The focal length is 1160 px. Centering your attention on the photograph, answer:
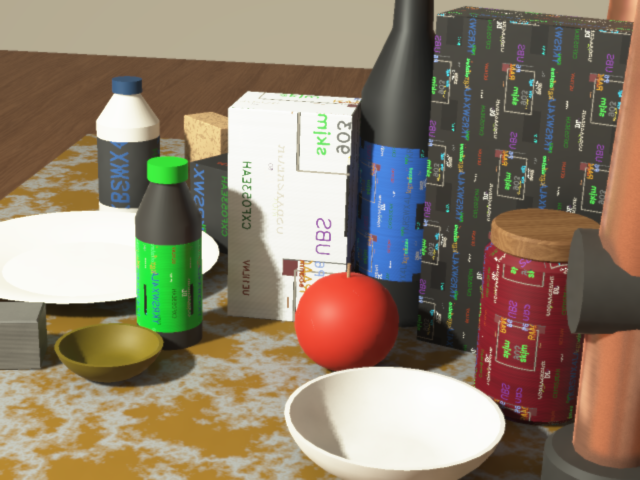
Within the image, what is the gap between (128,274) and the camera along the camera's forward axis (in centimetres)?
102.8

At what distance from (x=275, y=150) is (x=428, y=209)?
0.420ft

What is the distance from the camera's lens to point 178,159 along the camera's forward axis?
87.1 centimetres

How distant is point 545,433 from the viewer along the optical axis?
779 millimetres

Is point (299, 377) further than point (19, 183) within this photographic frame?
No

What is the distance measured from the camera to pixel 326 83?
16.753 feet

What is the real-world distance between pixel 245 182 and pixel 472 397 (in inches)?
10.54

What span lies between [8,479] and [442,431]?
0.908 ft

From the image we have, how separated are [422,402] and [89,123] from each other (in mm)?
3641

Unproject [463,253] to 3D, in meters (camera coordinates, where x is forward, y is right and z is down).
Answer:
(0.879, 0.109, 0.010)

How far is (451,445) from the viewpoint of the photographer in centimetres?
74.6

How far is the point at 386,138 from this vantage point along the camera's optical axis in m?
0.897

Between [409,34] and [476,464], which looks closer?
[476,464]

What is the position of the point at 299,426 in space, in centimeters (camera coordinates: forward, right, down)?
(73.3, -1.3, 11.8)

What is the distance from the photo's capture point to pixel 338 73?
5.338 m

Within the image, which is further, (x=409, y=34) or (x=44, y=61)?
(x=44, y=61)

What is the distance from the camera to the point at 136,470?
71.7 cm
